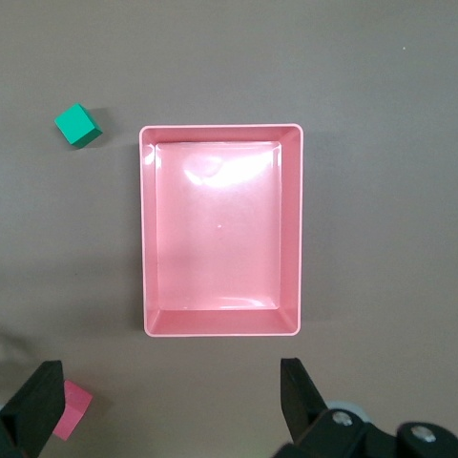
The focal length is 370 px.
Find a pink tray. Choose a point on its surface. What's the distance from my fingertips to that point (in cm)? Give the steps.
Where the fingertips would meet: at (172, 365), depth ≈ 16.4 cm
Pink tray: at (222, 325), depth ≈ 59.8 cm
Forward = object depth - fingertip depth = 59.8 - 16.4 = 43.4 cm
Right of the fingertips ≈ 5.2 cm
Down from the fingertips ≈ 9.4 cm
Straight-line distance = √(forward² + right² + down²) = √(43.4² + 5.2² + 9.4²) = 44.7 cm
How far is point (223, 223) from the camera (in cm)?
64.8
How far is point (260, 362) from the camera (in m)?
0.675
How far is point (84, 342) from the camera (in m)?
0.678
